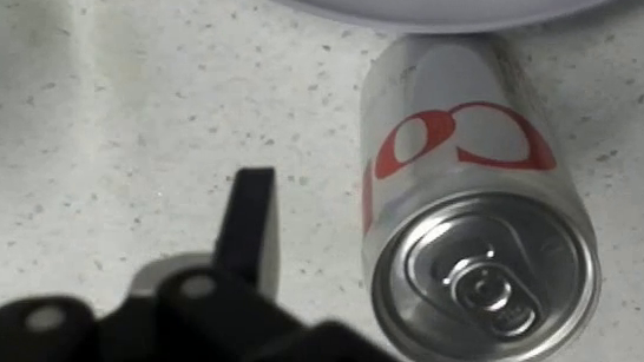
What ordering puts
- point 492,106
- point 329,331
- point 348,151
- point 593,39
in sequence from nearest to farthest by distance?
point 329,331 < point 492,106 < point 593,39 < point 348,151

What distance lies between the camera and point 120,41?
0.278 meters

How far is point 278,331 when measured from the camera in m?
0.104

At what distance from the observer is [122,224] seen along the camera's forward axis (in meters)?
0.314

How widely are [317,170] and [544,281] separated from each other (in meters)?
0.123

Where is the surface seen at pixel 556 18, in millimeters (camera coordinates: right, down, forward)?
(70, -49, 253)

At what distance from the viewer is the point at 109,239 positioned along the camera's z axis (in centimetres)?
31.8

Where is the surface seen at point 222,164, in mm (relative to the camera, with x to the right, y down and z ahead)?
(-34, -6, 300)

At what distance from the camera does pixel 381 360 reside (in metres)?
0.096

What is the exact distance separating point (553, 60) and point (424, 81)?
0.066 meters

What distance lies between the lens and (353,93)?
284 millimetres

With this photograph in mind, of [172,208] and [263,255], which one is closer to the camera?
[263,255]

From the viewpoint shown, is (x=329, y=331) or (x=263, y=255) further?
(x=263, y=255)

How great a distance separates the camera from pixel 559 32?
271 mm

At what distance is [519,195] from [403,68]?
0.076 meters

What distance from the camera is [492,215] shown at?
18.4 cm

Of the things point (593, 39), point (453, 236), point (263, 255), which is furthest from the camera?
point (593, 39)

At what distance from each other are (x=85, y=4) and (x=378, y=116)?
4.08 inches

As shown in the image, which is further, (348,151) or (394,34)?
(348,151)

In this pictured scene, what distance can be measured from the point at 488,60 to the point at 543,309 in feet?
0.269

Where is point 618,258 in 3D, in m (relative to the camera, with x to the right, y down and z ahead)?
(0.107, 0.028, 0.313)

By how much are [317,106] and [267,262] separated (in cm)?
15.7

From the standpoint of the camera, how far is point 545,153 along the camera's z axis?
200 millimetres
